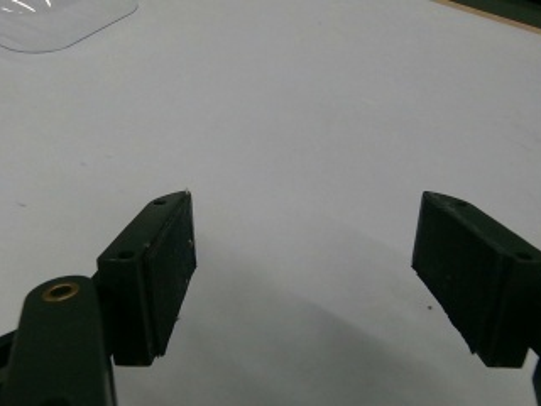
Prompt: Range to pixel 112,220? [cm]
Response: It's 16.7 centimeters away.

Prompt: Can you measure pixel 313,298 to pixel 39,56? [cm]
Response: It's about 23.0 centimeters.

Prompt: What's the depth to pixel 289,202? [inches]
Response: About 7.5 inches.

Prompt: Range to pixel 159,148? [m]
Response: 0.200 meters from the camera.

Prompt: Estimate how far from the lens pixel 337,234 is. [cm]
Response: It's about 18.1 centimeters away.

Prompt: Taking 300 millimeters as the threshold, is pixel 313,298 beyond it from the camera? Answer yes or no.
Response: No.

